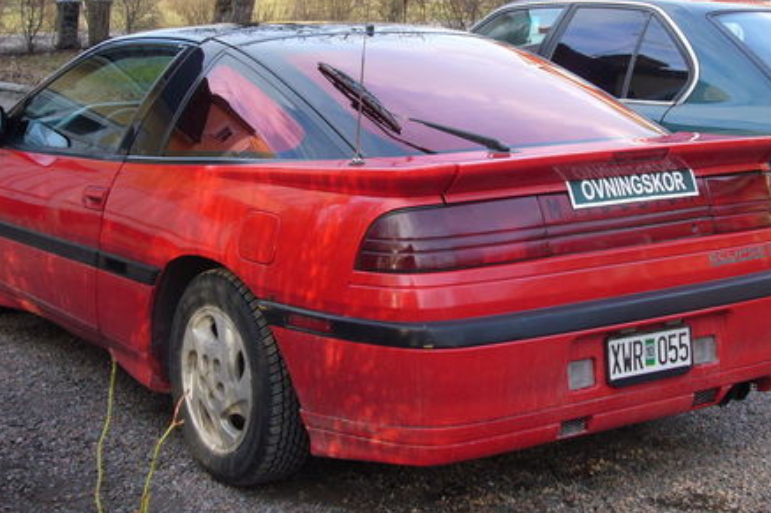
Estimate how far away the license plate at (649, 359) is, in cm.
407.0
